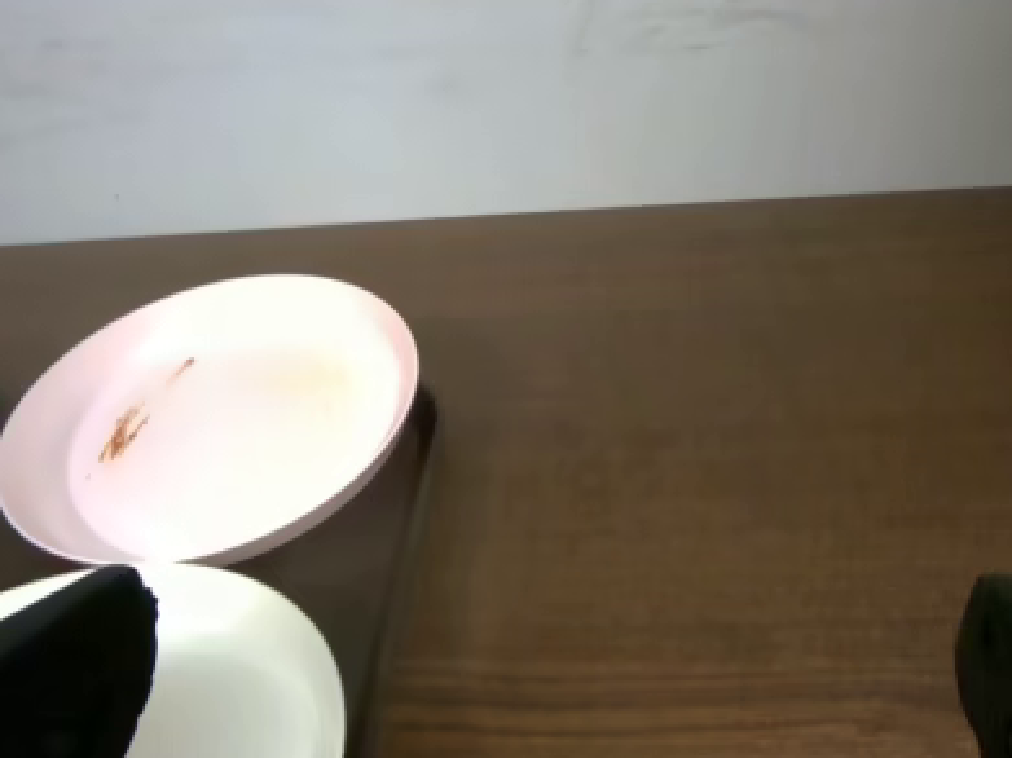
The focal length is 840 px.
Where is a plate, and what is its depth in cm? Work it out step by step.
Location: (205, 428)
Edge pixels: (9, 420), (402, 420)
Apparent span = 402 - 9 = 393 px
Physical span: about 18.0 cm
Distance from the camera = focal length * physical span / apparent span = 840 * 18.0 / 393 = 38.5 cm
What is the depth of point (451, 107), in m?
0.59
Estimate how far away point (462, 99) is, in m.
0.59
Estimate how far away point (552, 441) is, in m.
0.39
